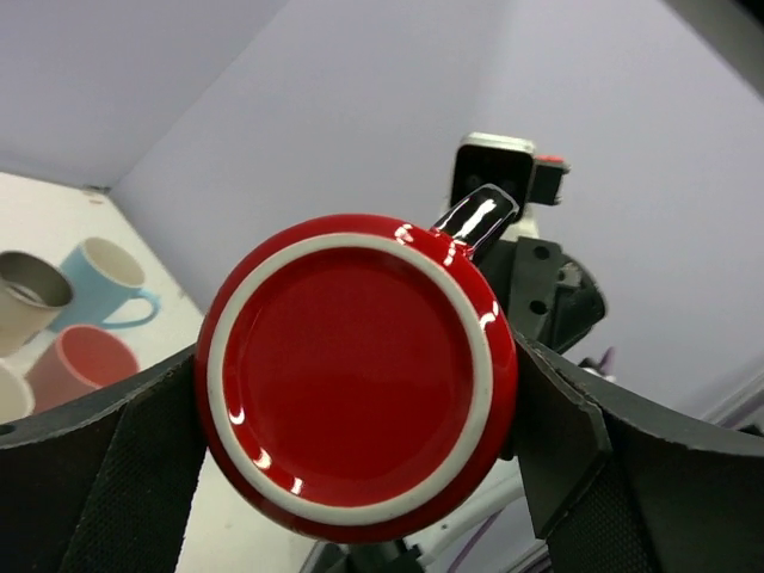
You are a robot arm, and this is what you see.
If a depth map placed the pink cup near [86, 358] at the distance where the red mug near [356, 361] really is, would the mapped distance for the pink cup near [86, 358] be too low or too high?
Too low.
Compared with the pink cup near [86, 358], which side edge of the frame is the red mug near [356, 361] farther from, right or left?
Left.
If a robot asked for the leftmost of the red mug near [356, 361] and the pink cup near [86, 358] picked the red mug near [356, 361], did it make a mistake?
Yes.
If the red mug near [356, 361] were picked up and set down right beside the pink cup near [86, 358], would it have moved mostly toward the camera or away from the camera?
Away from the camera.
